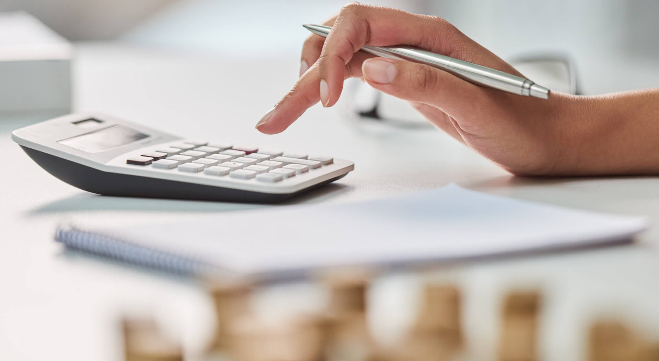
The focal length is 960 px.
Prompt: What is the length of the silver pen near (453, 67) at its widest or tallest, whichever is longer?
Response: Around 139mm.

Prompt: real length of the spiral notebook near (356, 236)?
Response: Around 248mm.

Prompt: Determine the distance from the silver pen near (453, 67) to the spiral notebook near (356, 236).
Response: Around 160mm.

